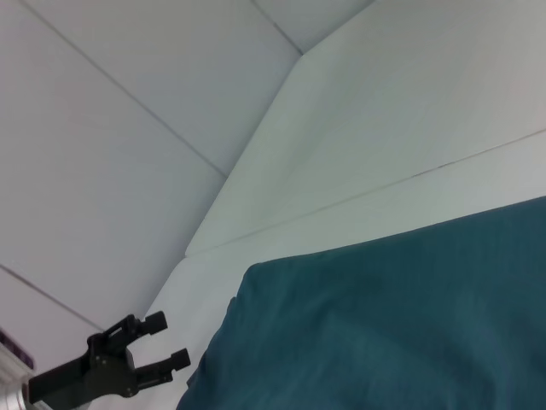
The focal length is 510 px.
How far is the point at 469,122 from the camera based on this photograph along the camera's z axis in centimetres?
49.9

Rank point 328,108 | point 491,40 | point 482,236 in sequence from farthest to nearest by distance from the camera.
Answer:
point 328,108
point 491,40
point 482,236

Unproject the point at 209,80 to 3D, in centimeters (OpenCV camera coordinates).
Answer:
(-14.5, -26.9, 109.9)

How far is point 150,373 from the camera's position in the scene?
55.3 centimetres

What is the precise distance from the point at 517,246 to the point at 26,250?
0.76 m

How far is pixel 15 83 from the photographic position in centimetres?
88.7

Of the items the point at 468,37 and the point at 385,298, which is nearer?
the point at 385,298

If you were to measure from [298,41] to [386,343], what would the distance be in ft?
3.18

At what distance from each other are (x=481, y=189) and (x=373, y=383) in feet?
0.58

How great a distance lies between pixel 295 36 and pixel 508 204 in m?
0.93

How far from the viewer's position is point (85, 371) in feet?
1.73

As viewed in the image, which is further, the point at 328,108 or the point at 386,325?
the point at 328,108

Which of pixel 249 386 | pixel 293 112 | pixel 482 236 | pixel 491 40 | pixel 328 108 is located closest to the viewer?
pixel 482 236

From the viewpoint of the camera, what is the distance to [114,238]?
932 mm

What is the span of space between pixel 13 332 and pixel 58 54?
19.13 inches

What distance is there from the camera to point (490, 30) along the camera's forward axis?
0.59 meters

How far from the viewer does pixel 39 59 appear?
0.92 m

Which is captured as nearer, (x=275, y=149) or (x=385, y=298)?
(x=385, y=298)

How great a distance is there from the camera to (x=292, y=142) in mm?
889

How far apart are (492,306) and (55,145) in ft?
2.60

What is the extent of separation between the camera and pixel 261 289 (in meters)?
0.58

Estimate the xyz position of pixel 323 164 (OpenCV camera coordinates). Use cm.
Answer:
(6.3, -6.0, 71.5)

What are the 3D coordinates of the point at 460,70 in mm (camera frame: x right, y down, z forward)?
(204, -153, 582)
